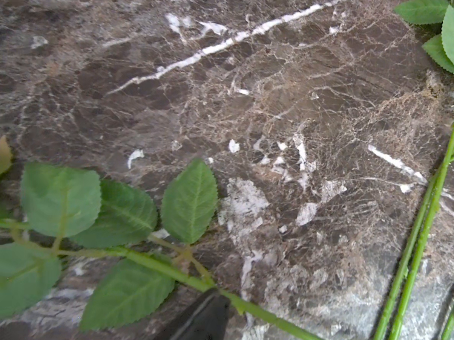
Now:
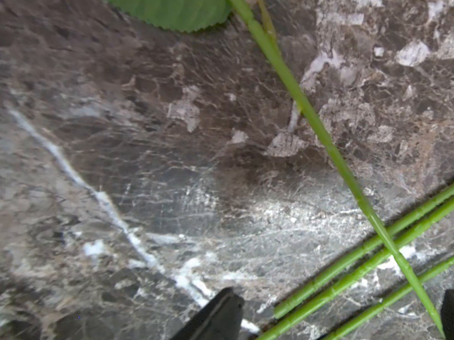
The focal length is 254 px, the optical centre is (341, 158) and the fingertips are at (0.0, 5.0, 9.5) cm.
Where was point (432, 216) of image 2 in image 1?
[400, 310]
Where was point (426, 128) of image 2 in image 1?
[348, 249]
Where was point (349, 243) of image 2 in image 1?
out of view
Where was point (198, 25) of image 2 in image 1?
[157, 303]
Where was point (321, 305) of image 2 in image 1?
out of view
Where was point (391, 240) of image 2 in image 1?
out of view
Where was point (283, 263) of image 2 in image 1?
out of view
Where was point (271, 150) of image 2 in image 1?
out of view
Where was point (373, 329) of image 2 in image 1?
out of view
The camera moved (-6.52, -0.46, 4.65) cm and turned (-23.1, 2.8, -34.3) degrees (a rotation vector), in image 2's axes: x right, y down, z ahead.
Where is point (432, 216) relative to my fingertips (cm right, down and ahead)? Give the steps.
Same point in image 1: (400, 310)
Lens distortion: small
Corrected for the turn = (400, 310) rotated by (23.1, -2.8, 34.3) degrees = (326, 200)
Shift in x = 326 - 432 = -106 px
Pixels from centre = 326 - 341 = -15 px
Depth = (focal length · move right - pixels from centre · move ahead) / shift = (254 · (-6.52) - (-15) · 4.65) / (-106) = (-1656.08 - (-69.75)) / (-106) = -1586.33 / (-106) = 15.0 cm
Right of the camera ≈ 5.4 cm
Down from the camera ≈ 3.2 cm
Offset = (right, down, depth) - fingertips = (5.4, 3.2, 15.0) - (0.0, 5.0, 9.5) = (5.4, -1.8, 5.5) cm
Is that point where the fingertips would close? no
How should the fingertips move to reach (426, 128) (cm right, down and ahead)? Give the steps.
Same point in image 1: (348, 249)
Lens distortion: small
Corrected for the turn = (348, 249) rotated by (23.1, -2.8, 34.3) degrees = (315, 134)
Shift in x = 315 - 426 = -111 px
Pixels from centre = 315 - 341 = -26 px
Depth = (focal length · move right - pixels from centre · move ahead) / shift = (254 · (-6.52) - (-26) · 4.65) / (-111) = (-1656.08 - (-120.9)) / (-111) = -1535.18 / (-111) = 13.8 cm
Right of the camera = (x - centre x) · depth / focal length = (426 - 341) · 13.8 / 254 = 4.6 cm
Down from the camera = (y - centre y) · depth / focal length = (128 - 158) · 13.8 / 254 = -1.6 cm
Offset = (right, down, depth) - fingertips = (4.6, -1.6, 13.8) - (0.0, 5.0, 9.5) = (4.6, -6.6, 4.3) cm
Is that point where the fingertips would close? no
